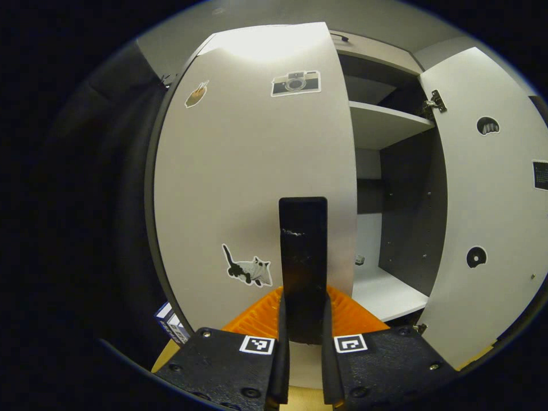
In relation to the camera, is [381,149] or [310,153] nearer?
[310,153]

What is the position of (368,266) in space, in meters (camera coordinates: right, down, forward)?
(0.310, 0.236, 0.520)

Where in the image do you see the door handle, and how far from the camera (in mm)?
(303, 257), 105 mm

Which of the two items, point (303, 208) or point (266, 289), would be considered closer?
point (303, 208)

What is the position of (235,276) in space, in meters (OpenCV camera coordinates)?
(-0.042, 0.082, 0.173)

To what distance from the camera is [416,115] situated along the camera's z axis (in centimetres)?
26.1

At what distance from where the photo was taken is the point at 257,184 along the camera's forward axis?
6.36 inches

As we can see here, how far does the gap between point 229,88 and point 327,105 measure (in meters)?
0.12

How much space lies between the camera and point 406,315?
0.29 metres

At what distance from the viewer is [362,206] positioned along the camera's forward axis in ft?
1.66

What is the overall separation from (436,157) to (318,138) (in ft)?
0.96

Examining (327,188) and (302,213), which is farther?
(327,188)

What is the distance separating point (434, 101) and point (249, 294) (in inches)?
18.41

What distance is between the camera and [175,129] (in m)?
0.20

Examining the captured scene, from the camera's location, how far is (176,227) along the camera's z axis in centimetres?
19.7

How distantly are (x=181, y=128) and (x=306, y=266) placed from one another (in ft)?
0.75

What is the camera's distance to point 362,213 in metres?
0.51

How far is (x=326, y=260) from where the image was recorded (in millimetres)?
102
